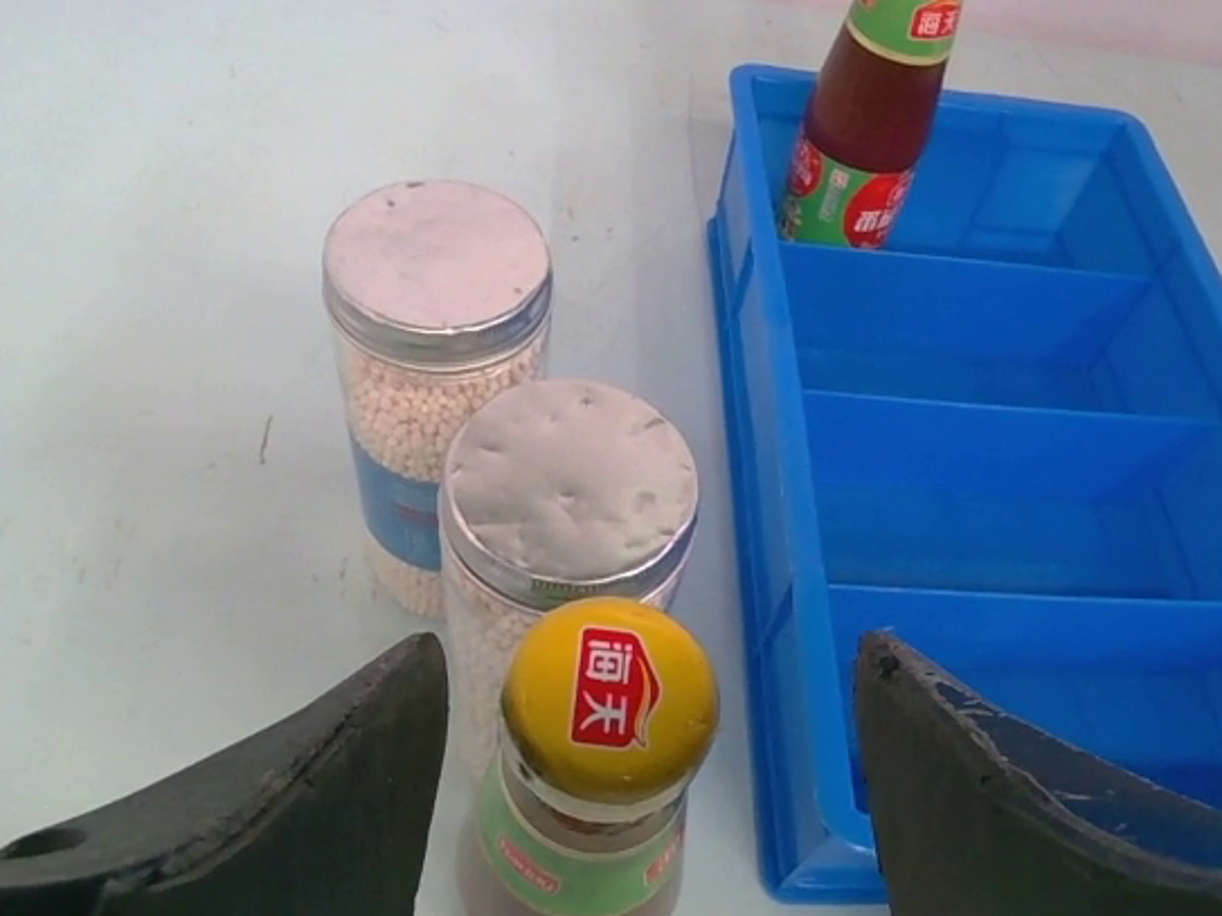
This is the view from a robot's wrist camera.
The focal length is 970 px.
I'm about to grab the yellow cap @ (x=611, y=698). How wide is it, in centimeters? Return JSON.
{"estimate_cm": 3.1}
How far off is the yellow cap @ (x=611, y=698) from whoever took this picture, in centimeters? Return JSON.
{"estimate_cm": 14.0}
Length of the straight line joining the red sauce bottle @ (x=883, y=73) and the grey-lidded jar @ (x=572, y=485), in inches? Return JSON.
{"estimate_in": 9.7}
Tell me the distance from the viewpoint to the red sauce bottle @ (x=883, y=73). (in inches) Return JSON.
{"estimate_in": 14.3}
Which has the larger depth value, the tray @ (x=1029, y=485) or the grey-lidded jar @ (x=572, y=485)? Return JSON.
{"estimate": "tray"}
